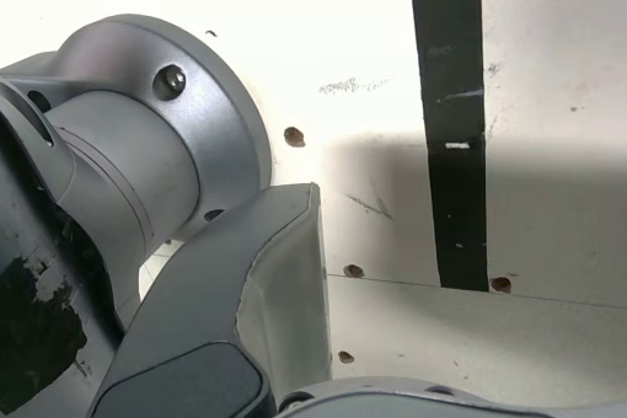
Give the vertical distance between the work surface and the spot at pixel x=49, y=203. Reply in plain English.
Measured up from the work surface, the spot at pixel x=49, y=203 is at 81 millimeters.
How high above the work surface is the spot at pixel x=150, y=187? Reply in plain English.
The spot at pixel x=150, y=187 is 45 millimeters above the work surface.
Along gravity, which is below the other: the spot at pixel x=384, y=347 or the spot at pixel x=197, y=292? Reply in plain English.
Of the spot at pixel x=384, y=347 and the spot at pixel x=197, y=292, the spot at pixel x=384, y=347 is lower.
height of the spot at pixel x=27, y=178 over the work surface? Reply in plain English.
The spot at pixel x=27, y=178 is 83 millimeters above the work surface.
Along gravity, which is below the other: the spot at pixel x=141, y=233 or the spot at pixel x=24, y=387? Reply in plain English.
Of the spot at pixel x=141, y=233 and the spot at pixel x=24, y=387, the spot at pixel x=141, y=233 is lower.
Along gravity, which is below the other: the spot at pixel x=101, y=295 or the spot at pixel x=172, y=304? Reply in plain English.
Of the spot at pixel x=101, y=295 and the spot at pixel x=172, y=304, the spot at pixel x=101, y=295 is lower.
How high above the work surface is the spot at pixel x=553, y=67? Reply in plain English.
The spot at pixel x=553, y=67 is 0 millimeters above the work surface.
